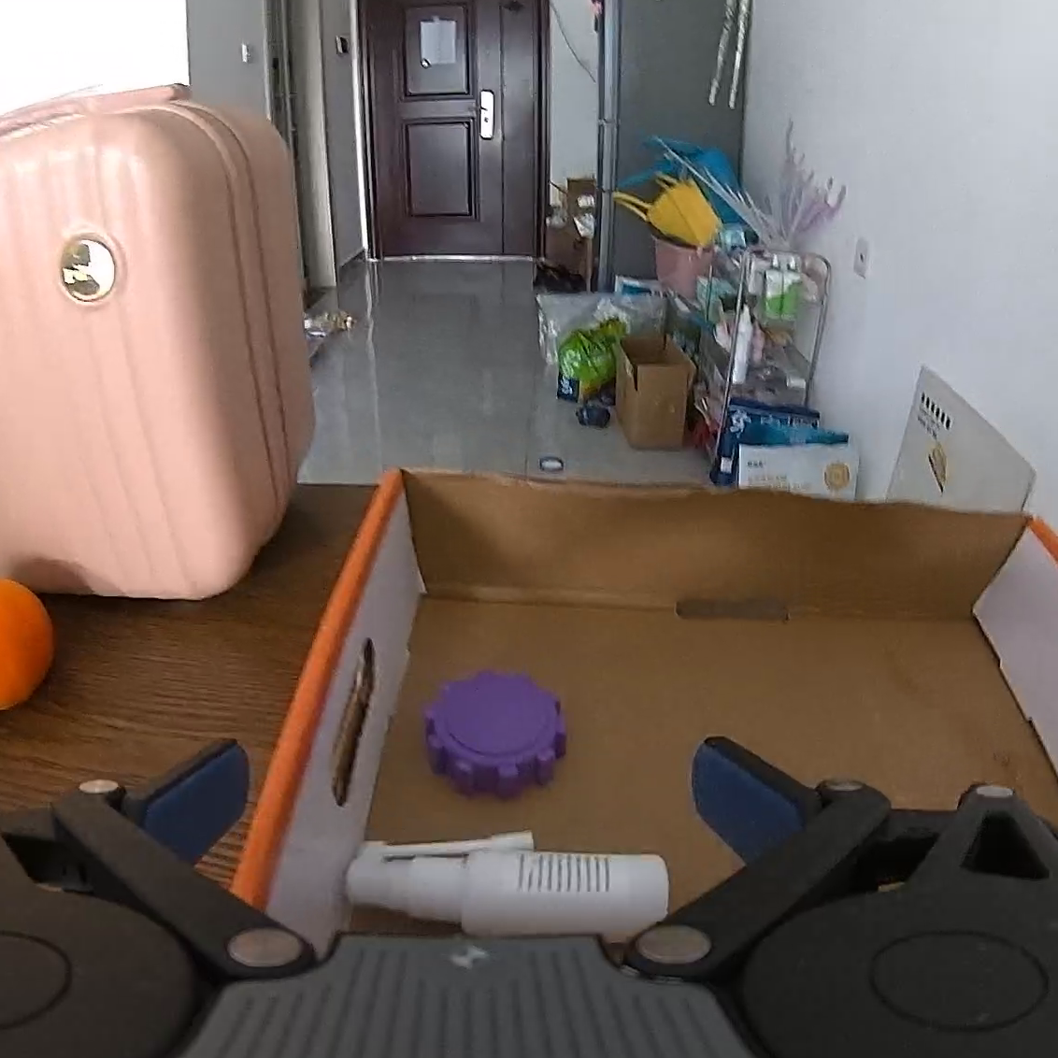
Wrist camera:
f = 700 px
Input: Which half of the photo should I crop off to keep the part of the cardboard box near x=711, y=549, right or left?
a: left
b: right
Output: a: left
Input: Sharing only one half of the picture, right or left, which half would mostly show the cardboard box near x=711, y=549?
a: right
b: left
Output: a: right
